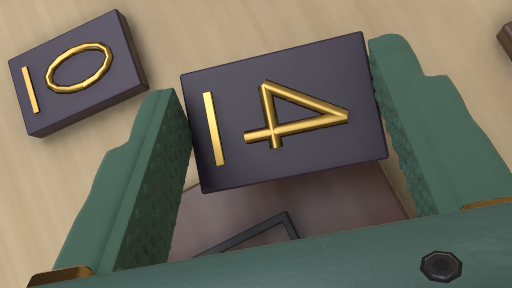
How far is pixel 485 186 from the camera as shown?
8.2 centimetres

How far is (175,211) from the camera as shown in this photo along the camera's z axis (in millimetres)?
130

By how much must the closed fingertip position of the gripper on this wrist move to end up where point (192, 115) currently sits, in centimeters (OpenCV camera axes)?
(-2.6, 0.7, 0.5)

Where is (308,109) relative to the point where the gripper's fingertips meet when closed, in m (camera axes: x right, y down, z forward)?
(0.010, 0.006, -0.002)

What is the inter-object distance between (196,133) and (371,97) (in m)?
0.056

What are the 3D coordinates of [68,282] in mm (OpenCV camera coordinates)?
(-28, 21, 73)

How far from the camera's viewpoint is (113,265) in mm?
93

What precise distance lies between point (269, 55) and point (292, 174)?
0.038 metres

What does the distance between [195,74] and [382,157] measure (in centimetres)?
6.4

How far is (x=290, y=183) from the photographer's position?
7.59 inches

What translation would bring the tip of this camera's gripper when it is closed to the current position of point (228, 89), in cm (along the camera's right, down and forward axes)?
(-1.5, -0.1, 0.3)

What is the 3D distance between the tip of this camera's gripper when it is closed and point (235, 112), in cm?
1.4

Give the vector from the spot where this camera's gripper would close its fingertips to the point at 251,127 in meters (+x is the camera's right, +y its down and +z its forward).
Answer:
(-0.007, 0.011, 0.001)

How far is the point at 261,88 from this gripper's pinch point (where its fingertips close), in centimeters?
0.4

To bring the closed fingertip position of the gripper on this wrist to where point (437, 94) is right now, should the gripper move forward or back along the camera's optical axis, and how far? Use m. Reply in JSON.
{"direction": "back", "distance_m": 0.044}

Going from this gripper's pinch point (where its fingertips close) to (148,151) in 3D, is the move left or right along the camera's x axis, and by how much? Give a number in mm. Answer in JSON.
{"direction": "left", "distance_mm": 33}

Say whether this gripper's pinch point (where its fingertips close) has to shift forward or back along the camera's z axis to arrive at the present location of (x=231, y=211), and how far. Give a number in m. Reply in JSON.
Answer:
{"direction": "forward", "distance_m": 0.044}

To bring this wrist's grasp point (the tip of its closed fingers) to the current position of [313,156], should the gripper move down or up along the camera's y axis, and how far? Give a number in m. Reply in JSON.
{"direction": "down", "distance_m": 0.020}

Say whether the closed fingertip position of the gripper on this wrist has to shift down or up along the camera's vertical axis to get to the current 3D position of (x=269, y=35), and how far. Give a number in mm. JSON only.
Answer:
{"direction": "up", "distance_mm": 32}

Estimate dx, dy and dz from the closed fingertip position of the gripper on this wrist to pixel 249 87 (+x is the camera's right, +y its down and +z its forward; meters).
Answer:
(-0.008, -0.001, 0.002)
